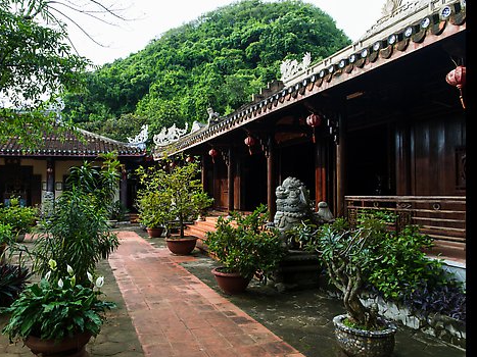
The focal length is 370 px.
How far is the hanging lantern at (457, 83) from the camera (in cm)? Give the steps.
Opposite edges: (464, 65), (463, 109)
Physical size ≈ 39.3 cm
Size in the image = √((464 − 463)² + (109 − 65)²) = 44 px
Depth = focal length × physical size ÷ size in the image = 370 × 39.3 ÷ 44 = 330.5 cm
